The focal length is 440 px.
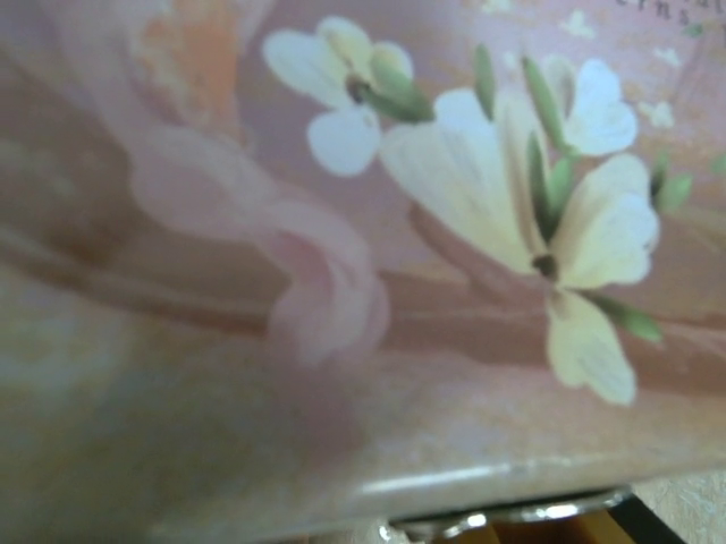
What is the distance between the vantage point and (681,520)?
0.443ft

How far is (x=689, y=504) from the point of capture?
13.7cm

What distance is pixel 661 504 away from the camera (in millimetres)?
134
